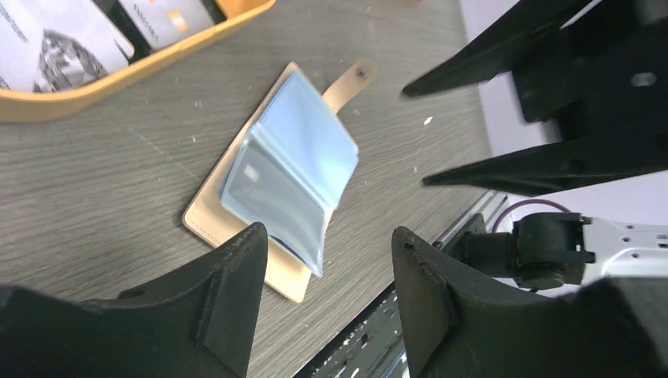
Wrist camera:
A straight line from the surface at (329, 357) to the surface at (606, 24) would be 27.3 centimeters long.
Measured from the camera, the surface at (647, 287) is 3.4 centimeters away.
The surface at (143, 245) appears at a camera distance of 17.5 centimeters.
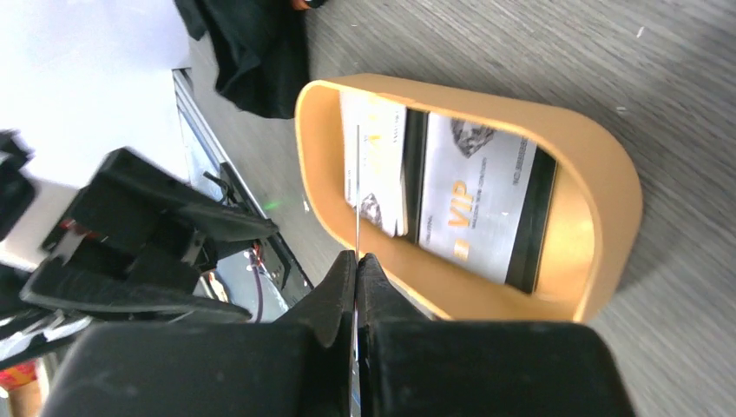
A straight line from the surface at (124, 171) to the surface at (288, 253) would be 25.2 centimeters long.
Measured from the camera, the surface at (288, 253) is 47.2 centimeters away.
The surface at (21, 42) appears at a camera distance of 47.5 centimeters.
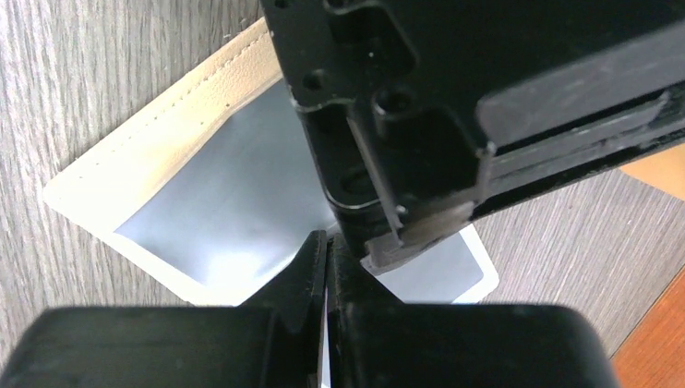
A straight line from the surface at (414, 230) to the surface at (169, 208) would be 10.0 centimeters long.
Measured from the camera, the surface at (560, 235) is 20.0 centimeters away.
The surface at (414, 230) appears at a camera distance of 4.9 centimeters.
